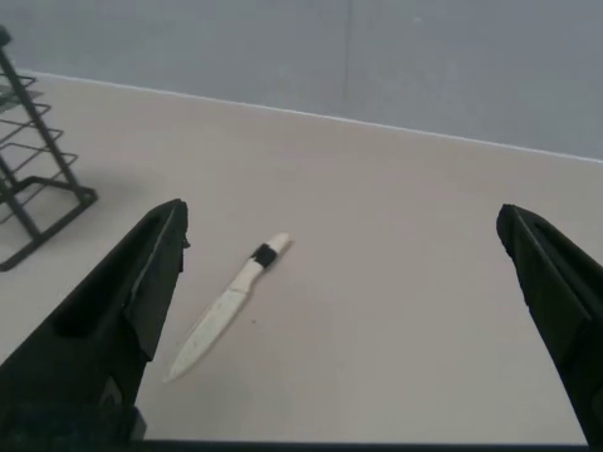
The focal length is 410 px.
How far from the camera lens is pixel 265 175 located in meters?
0.60

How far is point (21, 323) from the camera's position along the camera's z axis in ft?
1.41

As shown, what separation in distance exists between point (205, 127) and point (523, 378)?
1.924ft

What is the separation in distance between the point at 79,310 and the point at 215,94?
0.78 metres

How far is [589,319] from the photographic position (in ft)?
0.26

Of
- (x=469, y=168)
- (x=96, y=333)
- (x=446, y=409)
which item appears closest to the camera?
(x=96, y=333)

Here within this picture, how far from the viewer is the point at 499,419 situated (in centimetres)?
34.8

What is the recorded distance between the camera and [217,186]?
0.59 m

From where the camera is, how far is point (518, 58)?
613mm

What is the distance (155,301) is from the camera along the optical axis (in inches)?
3.82

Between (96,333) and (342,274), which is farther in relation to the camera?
(342,274)

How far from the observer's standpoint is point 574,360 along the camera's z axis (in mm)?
87

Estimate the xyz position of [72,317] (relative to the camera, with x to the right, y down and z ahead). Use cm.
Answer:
(-4.4, 1.7, 8.0)

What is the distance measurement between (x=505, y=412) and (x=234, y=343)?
0.840 ft

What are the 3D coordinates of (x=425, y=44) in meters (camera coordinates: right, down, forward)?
(0.199, -0.292, 0.651)

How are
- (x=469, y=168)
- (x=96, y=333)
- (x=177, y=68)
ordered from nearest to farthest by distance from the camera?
(x=96, y=333) → (x=469, y=168) → (x=177, y=68)

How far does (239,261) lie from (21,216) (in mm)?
255

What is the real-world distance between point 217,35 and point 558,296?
81.1 centimetres

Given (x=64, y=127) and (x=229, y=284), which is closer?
(x=229, y=284)

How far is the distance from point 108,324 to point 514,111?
0.73m

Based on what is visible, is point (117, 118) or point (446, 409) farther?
point (117, 118)

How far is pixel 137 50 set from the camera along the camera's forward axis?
2.854 ft

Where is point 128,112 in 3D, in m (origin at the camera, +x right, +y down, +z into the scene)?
(-0.309, -0.204, 0.742)
